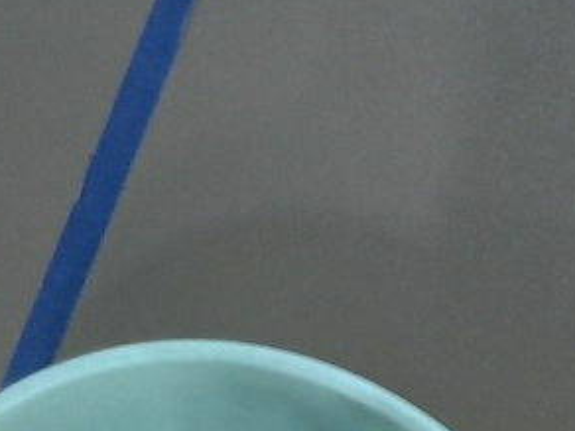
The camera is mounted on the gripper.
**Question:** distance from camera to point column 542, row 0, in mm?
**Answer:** 184 millimetres

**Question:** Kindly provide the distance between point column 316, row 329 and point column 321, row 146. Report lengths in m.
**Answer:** 0.039 metres

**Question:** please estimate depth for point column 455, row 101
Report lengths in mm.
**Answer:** 187 millimetres

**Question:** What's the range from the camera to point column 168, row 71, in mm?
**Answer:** 206 millimetres

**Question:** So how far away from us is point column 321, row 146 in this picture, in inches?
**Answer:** 7.7 inches

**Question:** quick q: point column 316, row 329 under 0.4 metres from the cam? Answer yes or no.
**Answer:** Yes

